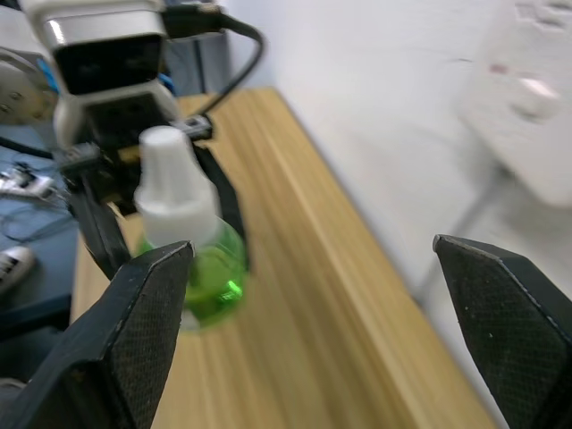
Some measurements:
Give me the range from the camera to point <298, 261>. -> About 0.333 m.
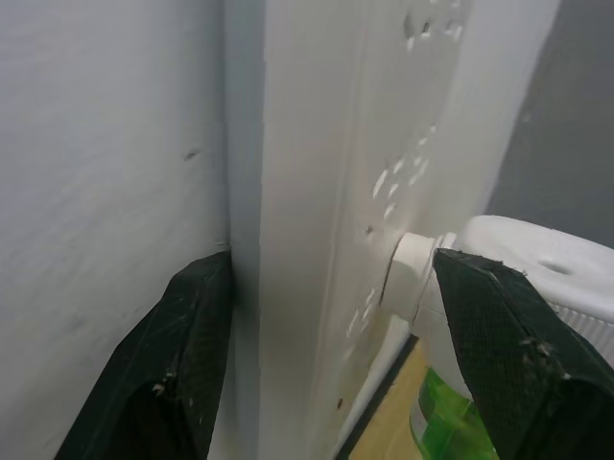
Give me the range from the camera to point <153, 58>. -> About 0.066 m.
